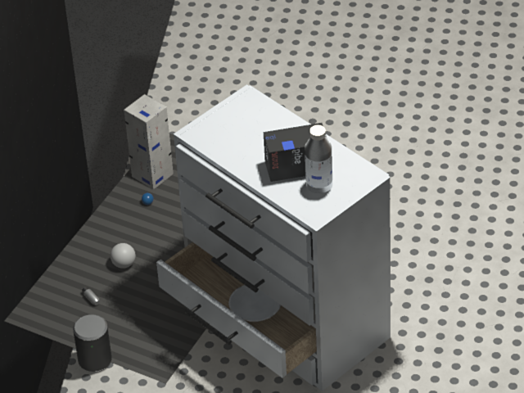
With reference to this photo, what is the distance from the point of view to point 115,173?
6360 millimetres

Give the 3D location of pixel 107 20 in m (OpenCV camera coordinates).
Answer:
(-0.504, -0.574, 6.887)

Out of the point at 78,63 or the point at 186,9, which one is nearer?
the point at 186,9

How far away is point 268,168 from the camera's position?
13.966ft

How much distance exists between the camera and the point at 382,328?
14.939 ft

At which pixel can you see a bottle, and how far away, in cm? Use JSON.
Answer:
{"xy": [318, 161], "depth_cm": 417.7}

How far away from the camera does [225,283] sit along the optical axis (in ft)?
15.043

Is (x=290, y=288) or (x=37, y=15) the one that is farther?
(x=37, y=15)

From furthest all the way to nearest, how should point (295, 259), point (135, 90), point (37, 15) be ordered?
1. point (135, 90)
2. point (37, 15)
3. point (295, 259)

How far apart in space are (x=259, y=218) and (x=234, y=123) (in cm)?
24.3

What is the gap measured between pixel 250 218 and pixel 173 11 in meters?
1.269

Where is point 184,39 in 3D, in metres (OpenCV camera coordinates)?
(-0.197, -0.399, 5.360)

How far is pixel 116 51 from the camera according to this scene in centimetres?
677.1

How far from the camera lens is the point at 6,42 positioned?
16.928 ft

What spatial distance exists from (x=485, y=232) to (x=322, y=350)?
0.610m

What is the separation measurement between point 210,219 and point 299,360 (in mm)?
349

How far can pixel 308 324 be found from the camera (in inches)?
176.69

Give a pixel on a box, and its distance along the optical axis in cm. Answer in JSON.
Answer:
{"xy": [148, 142], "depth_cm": 486.1}

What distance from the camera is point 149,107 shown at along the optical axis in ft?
15.922
